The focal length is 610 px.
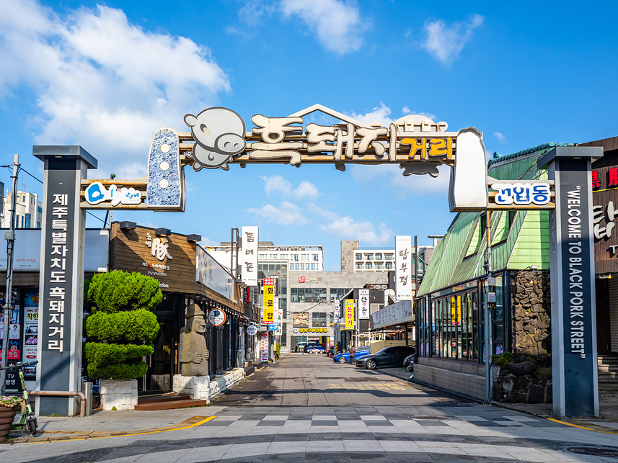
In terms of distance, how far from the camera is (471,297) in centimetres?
2468

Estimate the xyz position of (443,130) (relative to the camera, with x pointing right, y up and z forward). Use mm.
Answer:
(3858, 2906, 17507)

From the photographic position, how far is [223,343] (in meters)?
30.7

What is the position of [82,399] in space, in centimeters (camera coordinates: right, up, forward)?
(-608, -451, 1616)

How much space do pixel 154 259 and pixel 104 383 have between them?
4.20 metres

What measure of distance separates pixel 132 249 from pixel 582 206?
13428mm

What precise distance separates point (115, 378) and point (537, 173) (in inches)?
629

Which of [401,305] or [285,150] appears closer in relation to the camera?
[285,150]

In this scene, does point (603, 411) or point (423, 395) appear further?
point (423, 395)

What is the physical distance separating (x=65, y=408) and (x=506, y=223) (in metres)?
16.9

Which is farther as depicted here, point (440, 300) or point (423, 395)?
point (440, 300)

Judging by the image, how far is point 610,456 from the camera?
34.8ft

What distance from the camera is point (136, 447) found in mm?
11694

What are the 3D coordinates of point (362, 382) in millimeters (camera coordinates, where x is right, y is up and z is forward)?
(2756, -7833, 31397)

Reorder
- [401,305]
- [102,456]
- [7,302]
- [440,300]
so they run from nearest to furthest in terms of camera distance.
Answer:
[102,456] < [7,302] < [440,300] < [401,305]

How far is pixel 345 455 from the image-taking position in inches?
412

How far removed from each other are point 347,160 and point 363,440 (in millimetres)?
8099

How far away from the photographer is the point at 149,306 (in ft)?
58.1

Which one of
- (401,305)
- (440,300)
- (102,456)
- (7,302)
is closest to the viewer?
(102,456)

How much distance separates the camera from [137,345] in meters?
17.1

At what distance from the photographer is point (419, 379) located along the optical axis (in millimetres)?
31761

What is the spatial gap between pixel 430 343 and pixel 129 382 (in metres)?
18.4

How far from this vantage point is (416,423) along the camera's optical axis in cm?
1520
